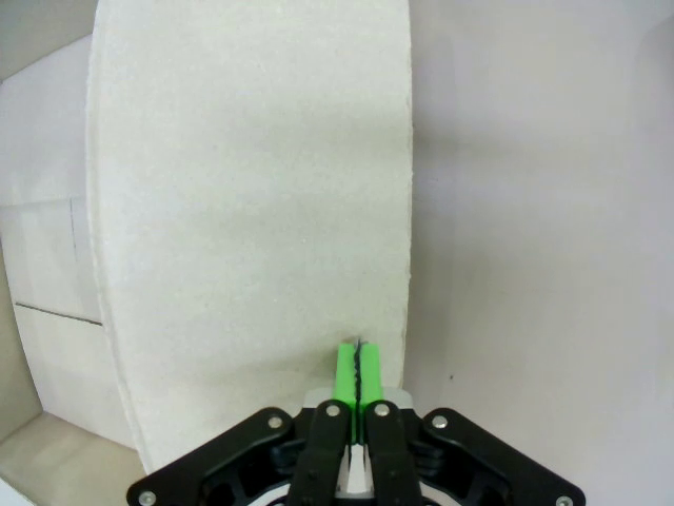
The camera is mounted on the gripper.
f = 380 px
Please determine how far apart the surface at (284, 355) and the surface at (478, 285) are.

About 11.5 centimeters, straight-line.

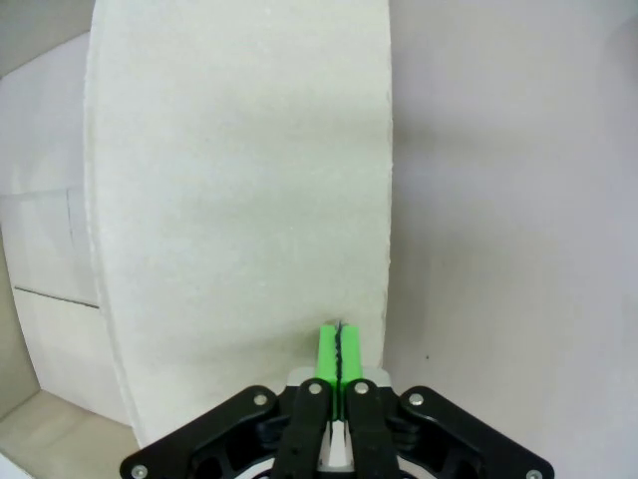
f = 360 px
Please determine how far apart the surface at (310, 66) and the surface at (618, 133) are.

About 19.8 centimeters, straight-line.

